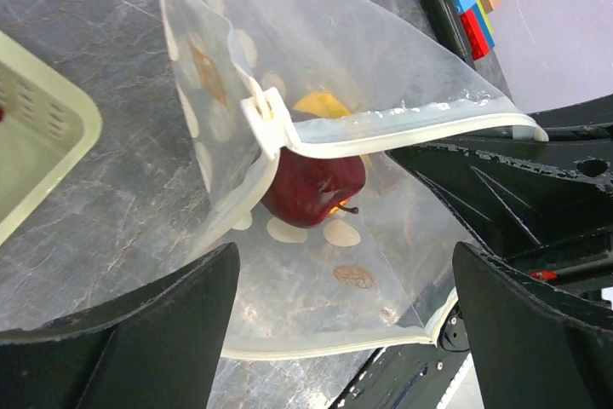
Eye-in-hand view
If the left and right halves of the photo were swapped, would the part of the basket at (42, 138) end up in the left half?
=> no
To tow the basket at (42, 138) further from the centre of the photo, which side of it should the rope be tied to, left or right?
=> left
